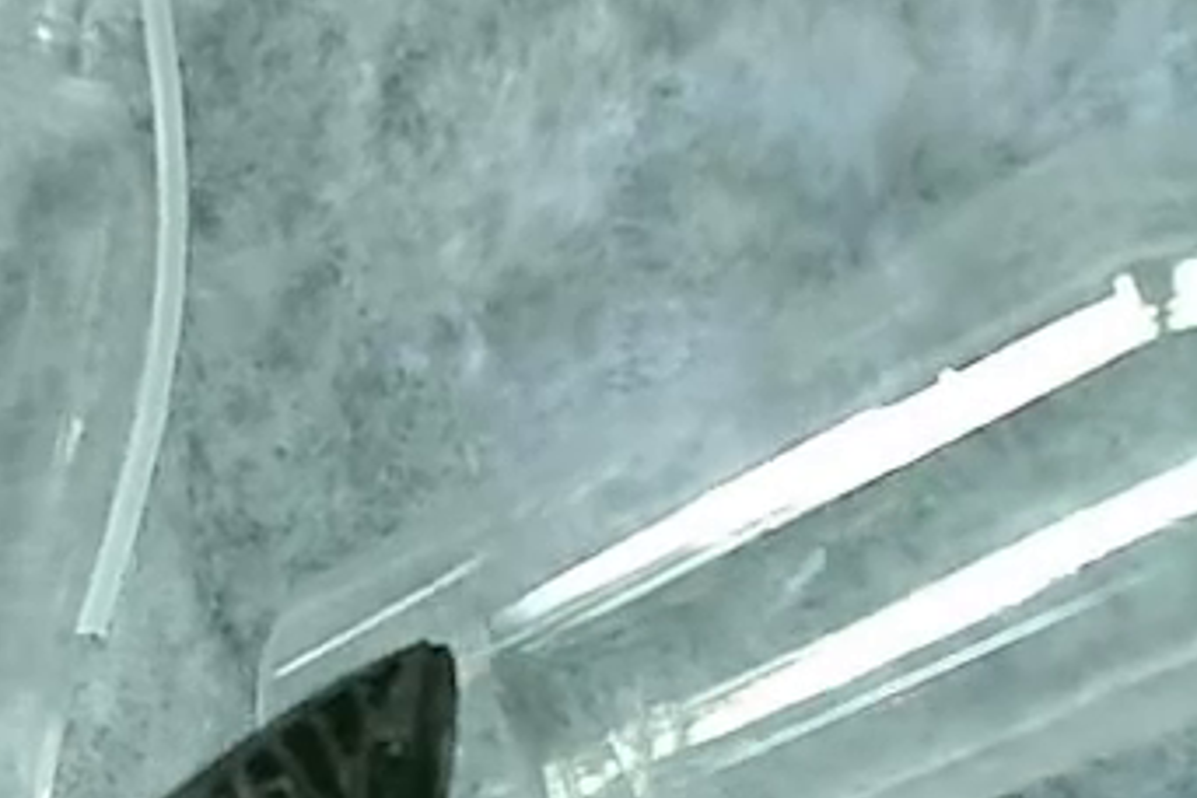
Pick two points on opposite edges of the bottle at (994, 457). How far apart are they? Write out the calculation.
True size ~ 4.8 cm
Endpoints: (901, 259), (1130, 743)
Size in the image = sqrt((1130 - 901)**2 + (743 - 259)**2) = 535 px
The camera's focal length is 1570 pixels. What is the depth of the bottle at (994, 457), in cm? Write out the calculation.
Distance from the camera = focal length * true size / size in the image = 1570 * 4.8 / 535 = 14.1 cm
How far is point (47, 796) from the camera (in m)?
0.191
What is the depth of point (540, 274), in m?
0.160
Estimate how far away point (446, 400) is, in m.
0.165
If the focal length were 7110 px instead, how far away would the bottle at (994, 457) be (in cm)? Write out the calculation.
Distance from the camera = focal length * true size / size in the image = 7110 * 4.8 / 535 = 63.8 cm
